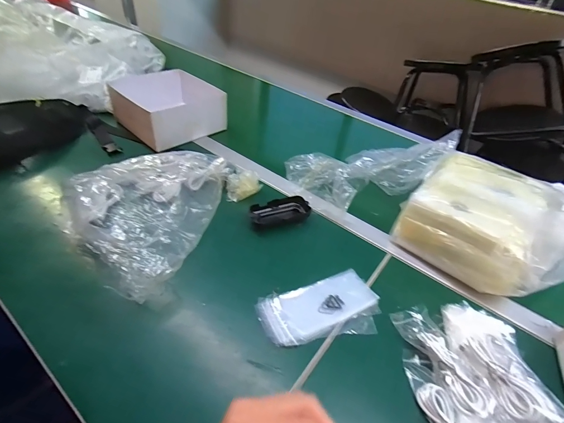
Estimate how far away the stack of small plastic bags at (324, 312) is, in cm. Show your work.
Edges: (258, 318), (379, 299)
Real span ≈ 17.5 cm
Apparent span = √((379 - 258)² + (318 - 299)²) = 122 px
Focal length ≈ 310 px
Distance = focal length · real span / apparent span = 310 · 17.5 / 122 = 44.5 cm
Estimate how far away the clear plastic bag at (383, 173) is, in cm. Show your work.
Edges: (285, 175), (455, 148)
Real span ≈ 35.5 cm
Apparent span = √((455 - 285)² + (175 - 148)²) = 172 px
Distance = focal length · real span / apparent span = 310 · 35.5 / 172 = 64.0 cm
